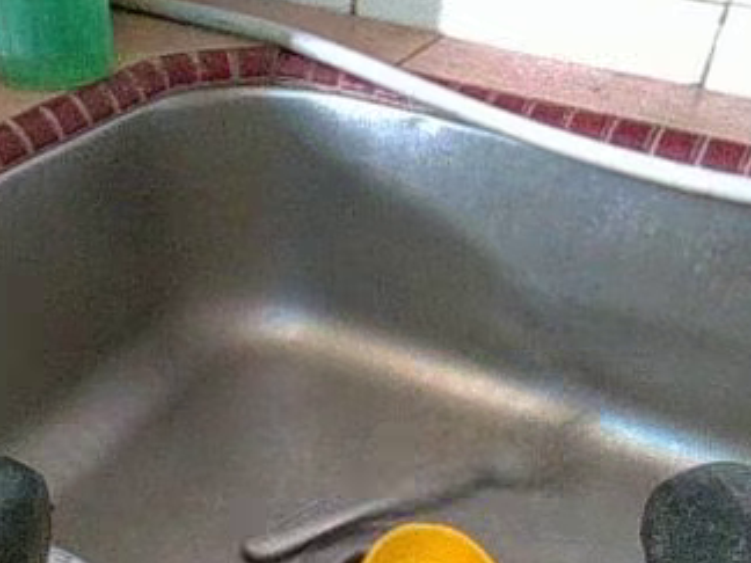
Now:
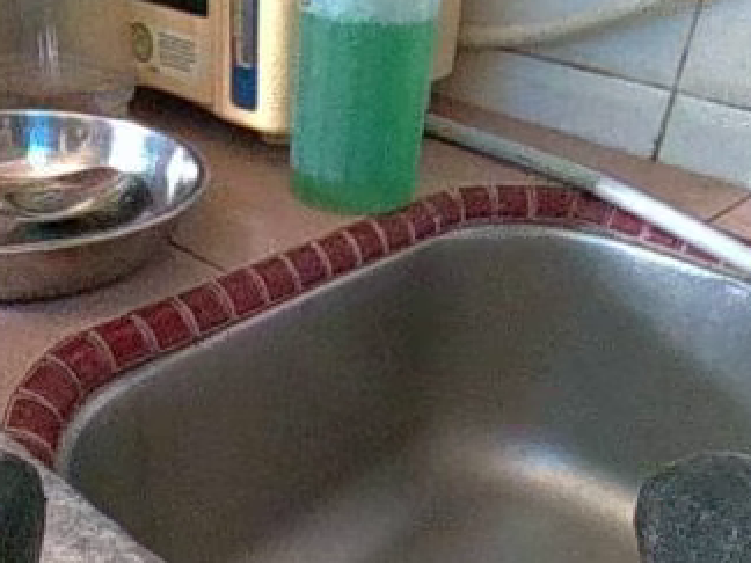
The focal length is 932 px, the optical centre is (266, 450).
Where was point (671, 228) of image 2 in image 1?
[363, 74]
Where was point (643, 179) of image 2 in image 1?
[336, 31]
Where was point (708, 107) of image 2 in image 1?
out of view
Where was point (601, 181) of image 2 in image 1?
[295, 37]
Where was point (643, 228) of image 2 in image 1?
[339, 77]
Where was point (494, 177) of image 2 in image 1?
[194, 42]
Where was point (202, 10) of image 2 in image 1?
out of view
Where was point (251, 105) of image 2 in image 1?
out of view
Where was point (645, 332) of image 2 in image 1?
[355, 177]
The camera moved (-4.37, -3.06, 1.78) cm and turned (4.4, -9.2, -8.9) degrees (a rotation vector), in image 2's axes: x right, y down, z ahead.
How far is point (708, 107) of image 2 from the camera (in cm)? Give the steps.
Match in image 1: out of view, so can't triangulate
Estimated depth ≈ 46.8 cm
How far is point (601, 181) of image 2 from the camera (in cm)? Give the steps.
Match in image 1: (295, 37)
Lens distortion: small
Corrected for the turn = (295, 37) rotated by (-4.4, 9.2, 8.9) degrees = (501, 132)
Shift in x = 501 - 601 = -100 px
Pixels from centre = 501 - 266 = 235 px
Depth = (focal length · move right - pixels from centre · move ahead) / shift = (932 · (-4.37) - 235 · 1.78) / (-100) = (-4072.84 - 418.3) / (-100) = -4491.14 / (-100) = 44.9 cm
